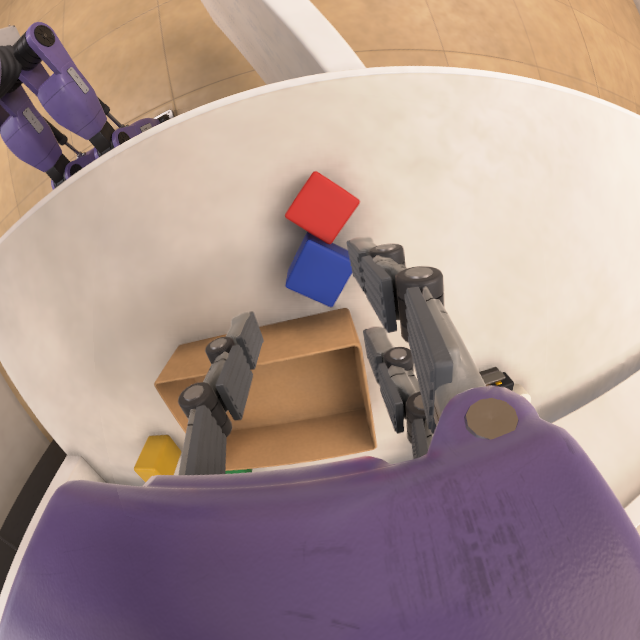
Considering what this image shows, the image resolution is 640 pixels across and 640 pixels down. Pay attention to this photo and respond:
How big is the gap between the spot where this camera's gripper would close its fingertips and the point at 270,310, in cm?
18.4

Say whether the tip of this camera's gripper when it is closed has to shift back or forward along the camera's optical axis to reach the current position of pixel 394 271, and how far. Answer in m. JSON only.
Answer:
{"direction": "back", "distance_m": 0.053}

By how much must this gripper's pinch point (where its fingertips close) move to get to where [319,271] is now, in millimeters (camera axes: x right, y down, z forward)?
(6, -49, 108)

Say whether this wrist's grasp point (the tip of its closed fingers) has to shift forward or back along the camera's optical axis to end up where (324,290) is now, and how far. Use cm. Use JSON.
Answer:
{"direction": "forward", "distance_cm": 11.6}

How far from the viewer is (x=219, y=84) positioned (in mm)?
857

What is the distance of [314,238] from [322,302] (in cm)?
6.0

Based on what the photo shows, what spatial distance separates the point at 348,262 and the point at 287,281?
5.7 centimetres

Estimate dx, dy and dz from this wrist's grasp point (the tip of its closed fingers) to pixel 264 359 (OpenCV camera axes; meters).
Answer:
(-0.045, 0.031, 0.116)

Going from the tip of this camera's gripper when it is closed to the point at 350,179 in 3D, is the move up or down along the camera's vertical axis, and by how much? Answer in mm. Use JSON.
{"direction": "up", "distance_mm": 146}

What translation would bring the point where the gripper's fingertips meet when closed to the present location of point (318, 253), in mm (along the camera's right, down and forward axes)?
(5, -64, 100)

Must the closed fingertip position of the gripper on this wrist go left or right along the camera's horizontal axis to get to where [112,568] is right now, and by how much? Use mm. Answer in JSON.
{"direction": "left", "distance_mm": 19}

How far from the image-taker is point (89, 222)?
25.8cm

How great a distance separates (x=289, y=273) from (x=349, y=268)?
0.056 meters

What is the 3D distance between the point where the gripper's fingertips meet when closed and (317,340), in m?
0.127

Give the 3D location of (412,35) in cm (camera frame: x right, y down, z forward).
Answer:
(40.1, -123.3, 76.9)

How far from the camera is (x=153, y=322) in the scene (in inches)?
12.68

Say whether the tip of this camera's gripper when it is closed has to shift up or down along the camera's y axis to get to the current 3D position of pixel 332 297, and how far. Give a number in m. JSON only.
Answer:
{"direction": "up", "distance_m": 0.027}

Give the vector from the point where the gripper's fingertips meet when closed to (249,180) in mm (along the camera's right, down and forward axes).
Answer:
(-64, -145, 112)

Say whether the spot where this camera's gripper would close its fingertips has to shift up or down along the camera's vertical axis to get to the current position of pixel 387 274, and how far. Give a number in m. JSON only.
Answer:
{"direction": "up", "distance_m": 0.020}

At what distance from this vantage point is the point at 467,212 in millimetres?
281
